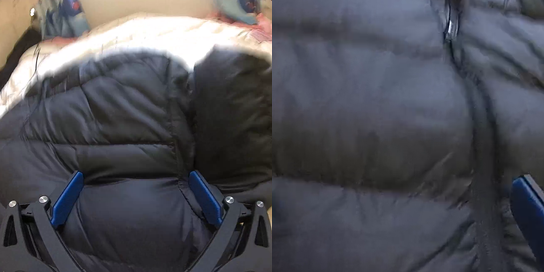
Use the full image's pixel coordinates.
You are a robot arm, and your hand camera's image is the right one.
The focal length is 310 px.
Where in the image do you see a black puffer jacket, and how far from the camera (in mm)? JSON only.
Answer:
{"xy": [309, 80], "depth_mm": 156}

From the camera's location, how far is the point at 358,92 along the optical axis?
16.3cm

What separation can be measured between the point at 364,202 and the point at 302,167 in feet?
0.11

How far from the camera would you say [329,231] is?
0.12 meters

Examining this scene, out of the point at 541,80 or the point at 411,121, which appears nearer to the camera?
the point at 411,121

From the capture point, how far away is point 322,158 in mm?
140

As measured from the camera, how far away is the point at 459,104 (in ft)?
0.60

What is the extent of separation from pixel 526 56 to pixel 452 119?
125mm

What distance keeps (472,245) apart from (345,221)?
0.202 ft

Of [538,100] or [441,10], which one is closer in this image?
[538,100]

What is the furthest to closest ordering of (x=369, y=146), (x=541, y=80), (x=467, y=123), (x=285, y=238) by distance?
(x=541, y=80) > (x=467, y=123) > (x=369, y=146) > (x=285, y=238)

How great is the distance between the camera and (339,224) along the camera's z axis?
0.13 meters

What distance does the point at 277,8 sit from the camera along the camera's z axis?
0.18 m

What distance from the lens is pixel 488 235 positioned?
149mm

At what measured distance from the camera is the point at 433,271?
127 millimetres

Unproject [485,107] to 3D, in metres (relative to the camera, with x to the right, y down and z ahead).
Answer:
(0.050, -0.018, 0.193)

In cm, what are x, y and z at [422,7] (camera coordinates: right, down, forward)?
(1.3, -10.9, 24.8)

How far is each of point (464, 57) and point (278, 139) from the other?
0.16 m
